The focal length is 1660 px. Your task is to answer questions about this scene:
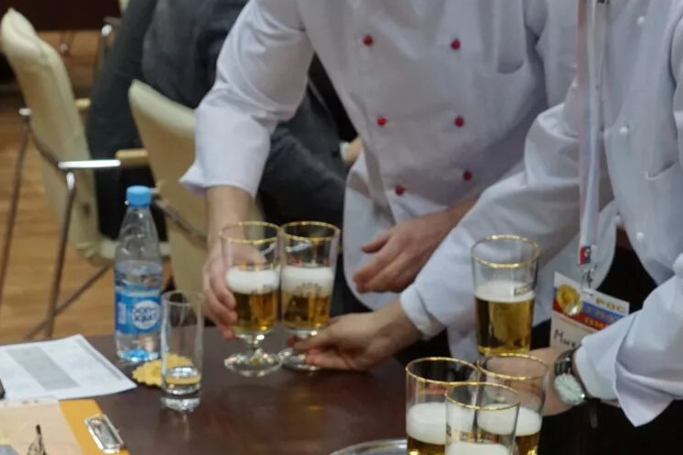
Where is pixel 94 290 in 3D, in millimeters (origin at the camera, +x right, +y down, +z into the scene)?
(-755, 194, 5025)

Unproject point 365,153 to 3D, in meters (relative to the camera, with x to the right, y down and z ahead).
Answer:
(0.04, -0.12, 2.63)

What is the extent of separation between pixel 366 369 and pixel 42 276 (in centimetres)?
288

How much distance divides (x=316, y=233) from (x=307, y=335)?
0.51ft

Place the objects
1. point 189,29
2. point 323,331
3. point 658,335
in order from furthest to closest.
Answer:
point 189,29 → point 323,331 → point 658,335

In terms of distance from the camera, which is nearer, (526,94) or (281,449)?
(281,449)

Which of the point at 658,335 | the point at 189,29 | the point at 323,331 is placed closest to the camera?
the point at 658,335

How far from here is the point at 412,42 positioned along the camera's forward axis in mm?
2422

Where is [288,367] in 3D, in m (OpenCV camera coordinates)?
(-0.07, 0.19, 2.24)

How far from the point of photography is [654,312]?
175cm

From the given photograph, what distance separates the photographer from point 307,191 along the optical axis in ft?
11.1

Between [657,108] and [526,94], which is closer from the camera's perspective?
[657,108]

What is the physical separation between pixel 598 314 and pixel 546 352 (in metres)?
0.08

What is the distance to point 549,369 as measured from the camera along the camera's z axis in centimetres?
190

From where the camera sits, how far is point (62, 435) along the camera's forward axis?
1.97 m

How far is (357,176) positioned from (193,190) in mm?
268

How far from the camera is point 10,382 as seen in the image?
217cm

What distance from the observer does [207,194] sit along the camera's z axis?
266cm

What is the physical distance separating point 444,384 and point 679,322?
0.81ft

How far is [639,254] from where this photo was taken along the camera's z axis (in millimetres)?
1893

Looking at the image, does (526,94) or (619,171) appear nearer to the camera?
(619,171)

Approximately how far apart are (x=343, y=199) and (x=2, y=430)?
4.27 feet

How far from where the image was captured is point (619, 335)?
1807 millimetres
